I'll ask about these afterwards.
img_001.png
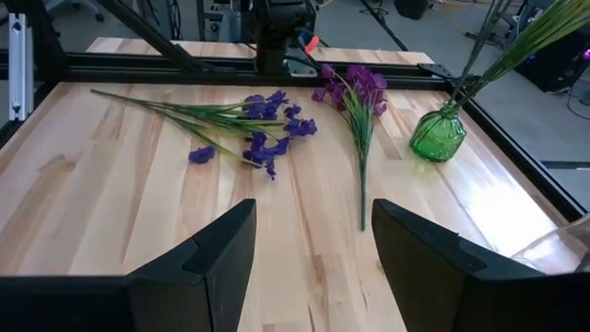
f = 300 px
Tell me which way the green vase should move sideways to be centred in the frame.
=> Left
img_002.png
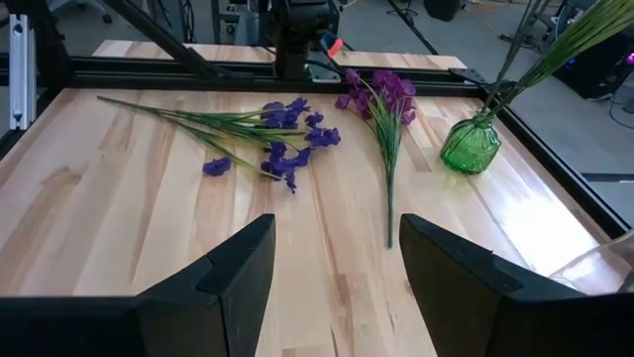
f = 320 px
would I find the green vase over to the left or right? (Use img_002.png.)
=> Right
